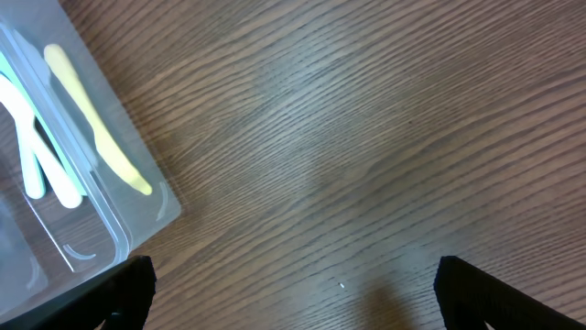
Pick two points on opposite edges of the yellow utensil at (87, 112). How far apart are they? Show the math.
Physical size ≈ 17.1 cm
Endpoints: (46, 47), (138, 191)
Size in the image = √((138 − 46)² + (191 − 47)²) = 171 px
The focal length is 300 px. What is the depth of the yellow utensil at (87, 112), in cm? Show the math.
Distance = focal length × physical size / size in the image = 300 × 17.1 / 171 = 30.0 cm
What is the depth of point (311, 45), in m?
0.25
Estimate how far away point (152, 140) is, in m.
0.29
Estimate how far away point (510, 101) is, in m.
0.23
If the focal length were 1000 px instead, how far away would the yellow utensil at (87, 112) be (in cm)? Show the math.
Distance = focal length × physical size / size in the image = 1000 × 17.1 / 171 = 100.0 cm
